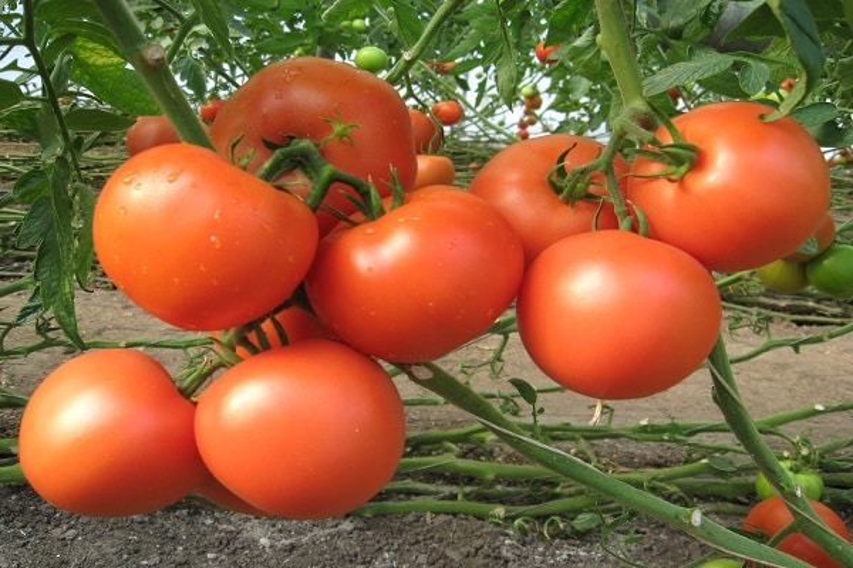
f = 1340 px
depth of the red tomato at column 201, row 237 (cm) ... 50.7
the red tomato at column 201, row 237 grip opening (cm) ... 8.4
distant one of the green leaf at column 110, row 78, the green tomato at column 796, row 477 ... green tomato
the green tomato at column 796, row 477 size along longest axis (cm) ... 5.3
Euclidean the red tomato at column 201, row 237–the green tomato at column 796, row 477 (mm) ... 699
